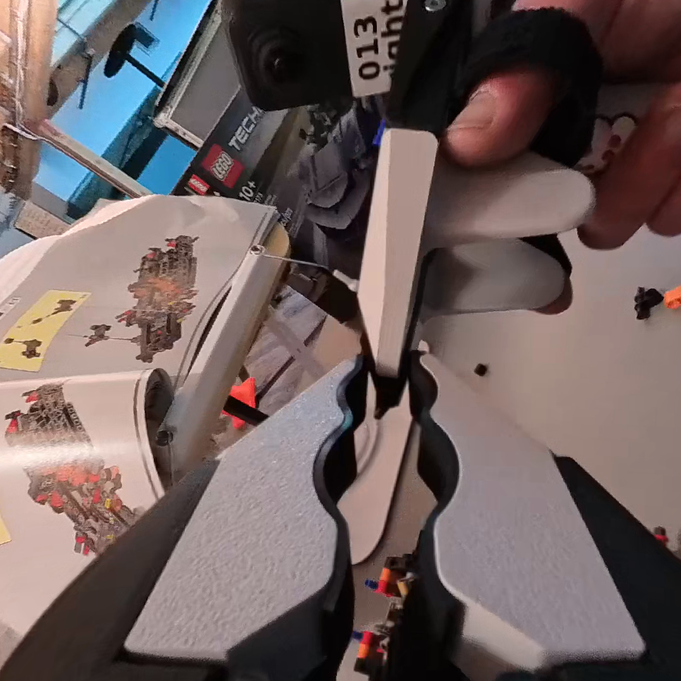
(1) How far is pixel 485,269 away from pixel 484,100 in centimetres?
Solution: 5.0
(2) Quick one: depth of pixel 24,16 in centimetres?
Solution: 513.4
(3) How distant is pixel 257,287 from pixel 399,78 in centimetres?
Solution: 31.3
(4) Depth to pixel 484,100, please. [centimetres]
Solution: 14.1
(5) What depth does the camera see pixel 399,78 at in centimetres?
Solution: 14.5
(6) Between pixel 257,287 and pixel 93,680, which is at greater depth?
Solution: pixel 257,287
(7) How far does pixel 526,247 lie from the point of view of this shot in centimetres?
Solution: 17.3
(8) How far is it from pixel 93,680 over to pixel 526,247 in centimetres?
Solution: 16.4
